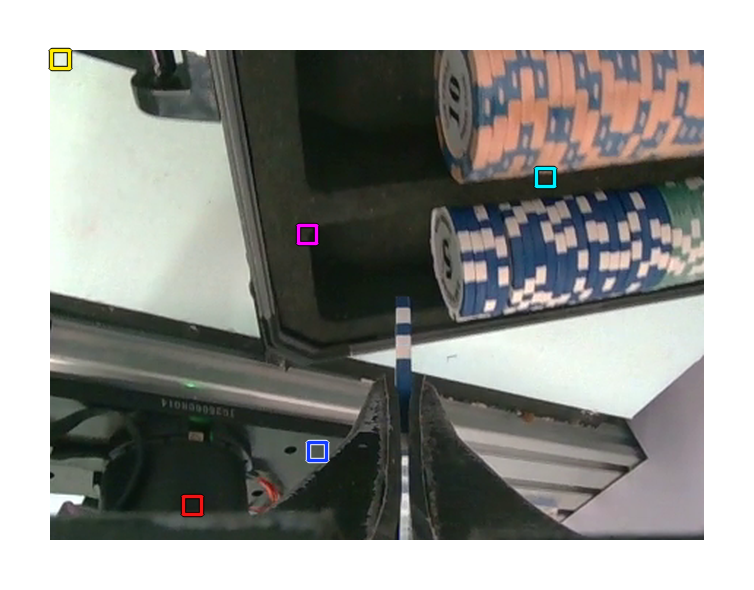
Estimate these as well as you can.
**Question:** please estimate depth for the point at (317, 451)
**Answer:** Estimated at 0.319 m.

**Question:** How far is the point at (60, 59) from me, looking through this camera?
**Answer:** Roughly 0.181 m.

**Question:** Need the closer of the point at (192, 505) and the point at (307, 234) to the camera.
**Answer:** That would be the point at (307, 234).

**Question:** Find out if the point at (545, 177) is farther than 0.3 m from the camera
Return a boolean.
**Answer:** False

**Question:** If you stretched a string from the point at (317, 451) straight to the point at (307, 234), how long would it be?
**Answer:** roughly 0.174 m

